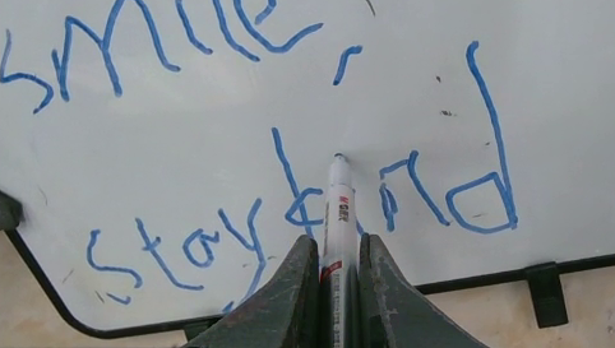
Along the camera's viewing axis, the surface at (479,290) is 26.1cm out.
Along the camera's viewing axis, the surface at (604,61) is 18.2cm out.
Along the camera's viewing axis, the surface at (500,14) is 18.1cm out.
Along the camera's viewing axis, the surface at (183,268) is 26.1cm out.
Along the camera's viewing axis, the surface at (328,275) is 12.2cm out.
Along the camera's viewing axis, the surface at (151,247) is 25.8cm out.
